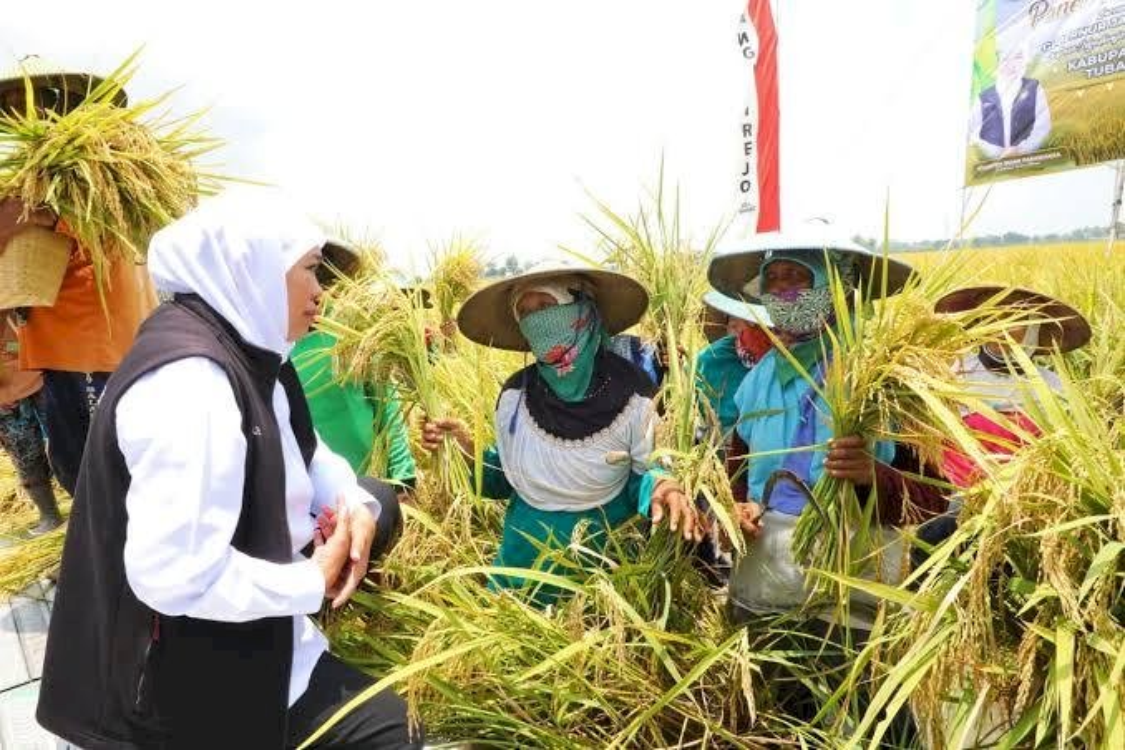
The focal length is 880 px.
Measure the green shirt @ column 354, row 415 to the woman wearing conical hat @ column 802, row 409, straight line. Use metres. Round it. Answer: about 1.4 m
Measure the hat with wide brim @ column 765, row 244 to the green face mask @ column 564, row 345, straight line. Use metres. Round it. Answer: about 0.5 m
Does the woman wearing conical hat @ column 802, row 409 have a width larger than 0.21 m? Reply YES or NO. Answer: YES
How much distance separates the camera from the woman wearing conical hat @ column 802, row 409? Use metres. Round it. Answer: about 1.9 m
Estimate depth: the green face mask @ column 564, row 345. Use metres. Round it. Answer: about 2.2 m
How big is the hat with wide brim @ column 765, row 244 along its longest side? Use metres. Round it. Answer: about 0.5 m
